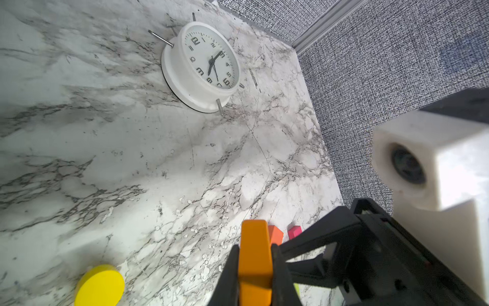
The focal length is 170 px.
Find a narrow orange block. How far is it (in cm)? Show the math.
Pixel: (255, 266)
Endpoints: (238, 263), (272, 263)
Apparent size = 272 − 238 = 34 px
True size ≈ 1.5 cm
Depth = focal length × true size / apparent size = 170 × 1.5 / 34 = 7.5 cm
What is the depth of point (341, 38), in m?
0.572
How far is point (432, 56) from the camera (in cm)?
44.9
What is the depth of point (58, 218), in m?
0.147
